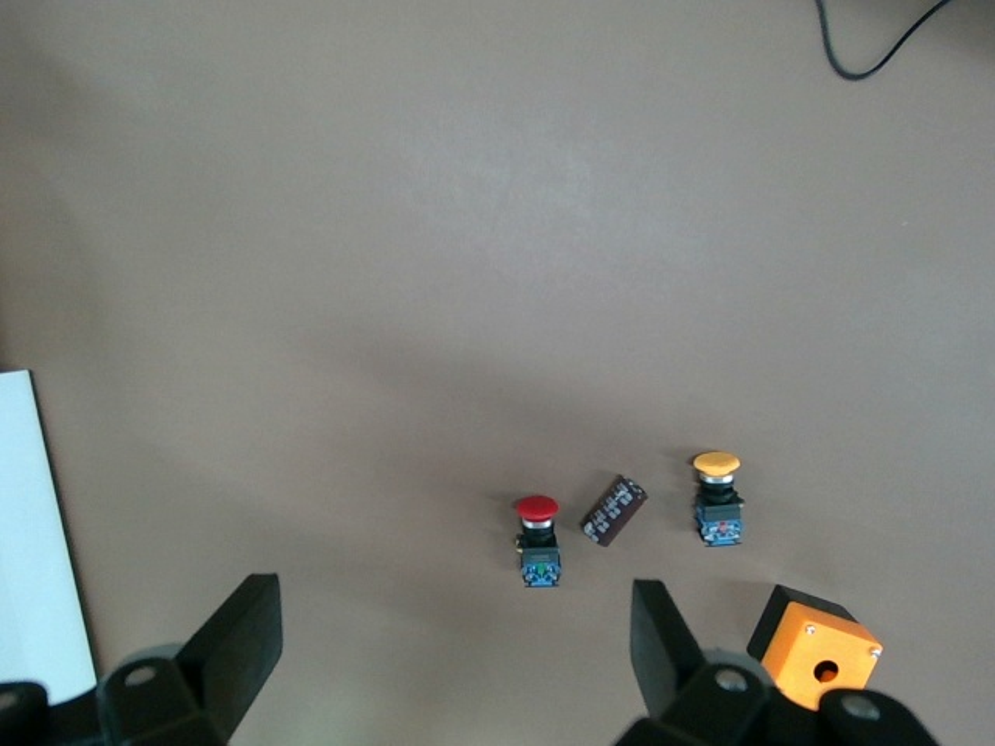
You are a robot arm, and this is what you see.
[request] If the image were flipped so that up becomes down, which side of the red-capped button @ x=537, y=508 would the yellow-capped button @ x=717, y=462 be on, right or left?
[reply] Right
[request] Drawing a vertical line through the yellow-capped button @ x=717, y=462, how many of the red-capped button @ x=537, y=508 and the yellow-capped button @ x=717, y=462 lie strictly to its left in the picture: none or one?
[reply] One
